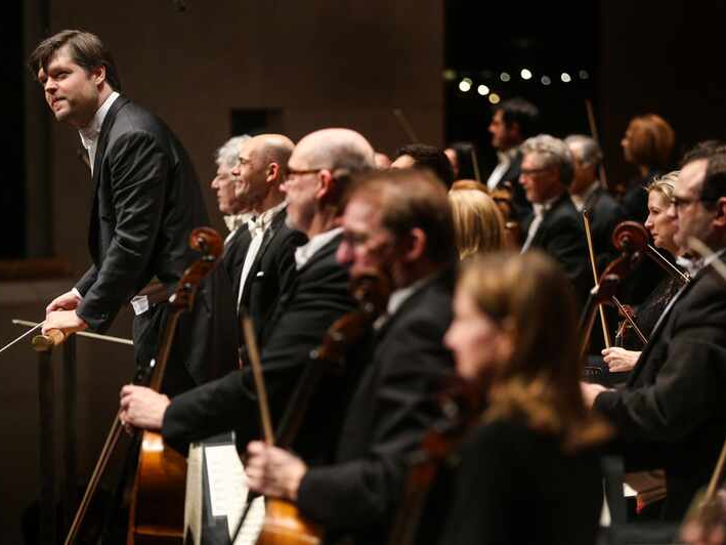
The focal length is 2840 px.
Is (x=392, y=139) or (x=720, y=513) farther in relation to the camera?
(x=392, y=139)

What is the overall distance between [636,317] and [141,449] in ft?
6.36

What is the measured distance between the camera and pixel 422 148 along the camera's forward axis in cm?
934

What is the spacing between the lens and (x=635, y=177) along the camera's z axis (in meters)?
17.8

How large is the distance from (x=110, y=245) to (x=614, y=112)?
1140 cm

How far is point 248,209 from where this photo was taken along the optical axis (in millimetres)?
10516

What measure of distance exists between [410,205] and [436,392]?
53 cm

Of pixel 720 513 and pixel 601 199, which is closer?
pixel 720 513

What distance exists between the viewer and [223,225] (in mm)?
14805

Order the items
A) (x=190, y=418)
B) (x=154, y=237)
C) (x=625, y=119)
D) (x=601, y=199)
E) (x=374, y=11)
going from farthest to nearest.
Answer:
(x=625, y=119), (x=374, y=11), (x=601, y=199), (x=154, y=237), (x=190, y=418)

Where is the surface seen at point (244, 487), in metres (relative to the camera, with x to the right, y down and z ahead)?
(-0.32, 0.58, 7.73)

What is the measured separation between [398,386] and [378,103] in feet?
37.4

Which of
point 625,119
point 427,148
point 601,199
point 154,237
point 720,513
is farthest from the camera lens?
point 625,119

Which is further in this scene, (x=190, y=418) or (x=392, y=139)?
(x=392, y=139)

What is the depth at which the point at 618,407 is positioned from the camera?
6.07 metres

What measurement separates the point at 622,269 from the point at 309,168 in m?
1.05

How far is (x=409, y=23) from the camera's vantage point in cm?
1636

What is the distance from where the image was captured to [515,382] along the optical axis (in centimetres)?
430

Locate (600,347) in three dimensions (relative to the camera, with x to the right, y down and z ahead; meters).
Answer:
(0.98, 0.31, 11.67)

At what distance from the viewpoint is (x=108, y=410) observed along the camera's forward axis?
14.7 meters

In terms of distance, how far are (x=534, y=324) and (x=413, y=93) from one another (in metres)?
12.0

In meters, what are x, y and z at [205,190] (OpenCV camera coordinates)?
(-0.83, -0.43, 14.85)

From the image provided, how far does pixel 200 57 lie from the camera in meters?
15.1
